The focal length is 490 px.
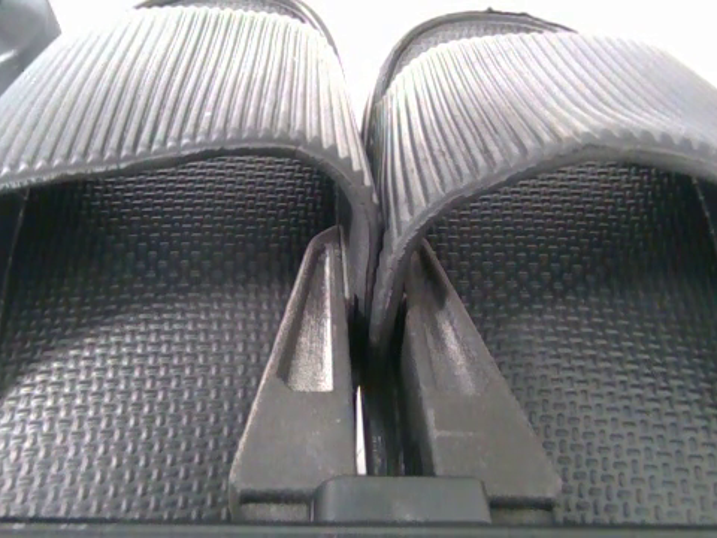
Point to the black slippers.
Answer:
[154,180]

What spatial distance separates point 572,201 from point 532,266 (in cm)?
2.2

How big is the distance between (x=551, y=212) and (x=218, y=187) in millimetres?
86

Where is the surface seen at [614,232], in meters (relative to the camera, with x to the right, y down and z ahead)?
(0.066, -0.010, 0.130)

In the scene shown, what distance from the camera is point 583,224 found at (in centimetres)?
13.1

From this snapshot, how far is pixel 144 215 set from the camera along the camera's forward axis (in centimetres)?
11.9

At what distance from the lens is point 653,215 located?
124mm

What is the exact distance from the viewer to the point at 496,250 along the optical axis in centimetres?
12.5

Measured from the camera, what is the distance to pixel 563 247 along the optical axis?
0.129 meters

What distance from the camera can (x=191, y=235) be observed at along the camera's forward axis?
4.64 inches

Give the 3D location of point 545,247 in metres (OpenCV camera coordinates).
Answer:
(0.048, -0.006, 0.129)

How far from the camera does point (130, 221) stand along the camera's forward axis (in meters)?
0.118

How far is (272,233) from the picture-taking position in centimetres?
12.2
